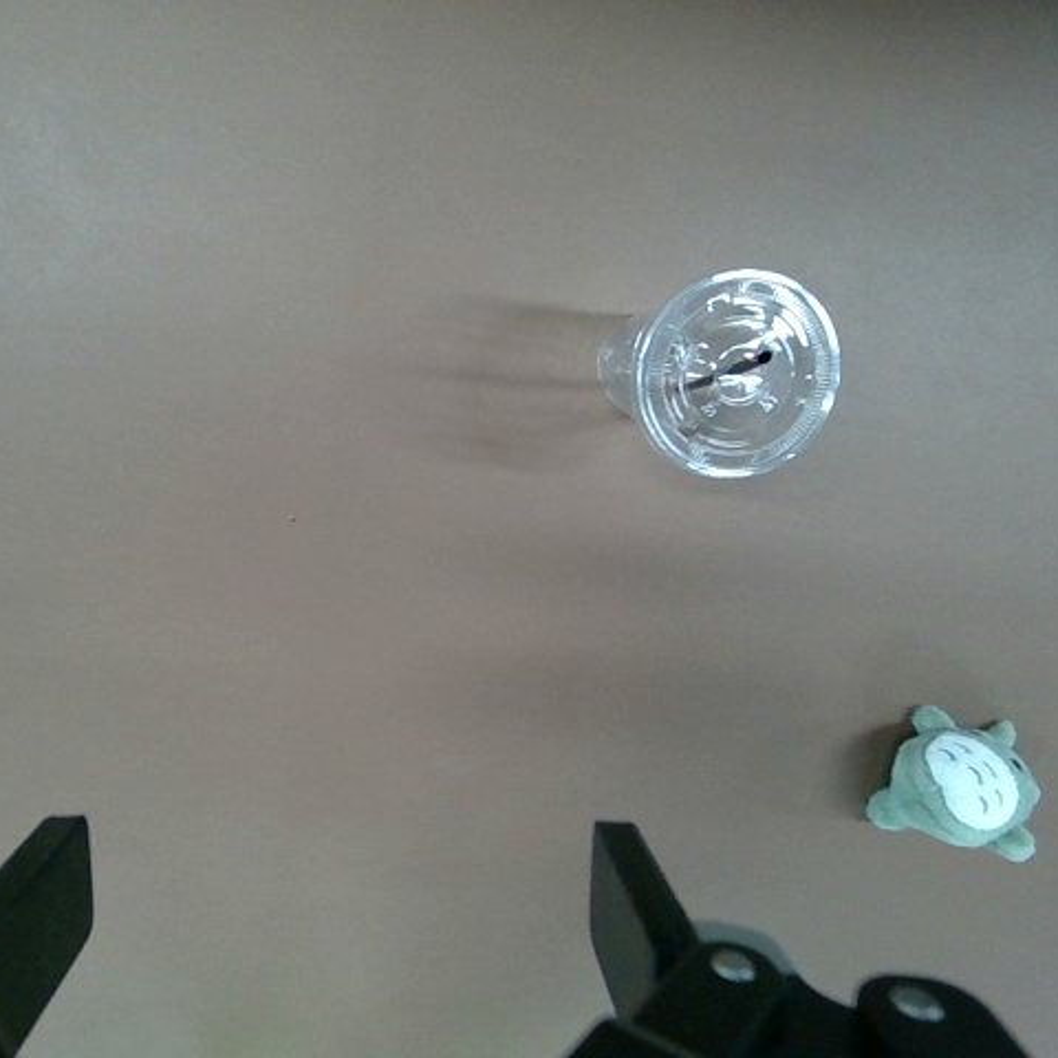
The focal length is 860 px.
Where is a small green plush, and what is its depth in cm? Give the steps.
Position in the image: (962, 787)
Opposite edges: (948, 842), (975, 731)
Apparent size = √((975 - 948)² + (842 - 731)²) = 114 px
Real size ≈ 7.7 cm
Distance = focal length · real size / apparent size = 860 · 7.7 / 114 = 58.1 cm
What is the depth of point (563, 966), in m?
0.638
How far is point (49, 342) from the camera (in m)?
0.517
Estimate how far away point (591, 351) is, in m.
0.537
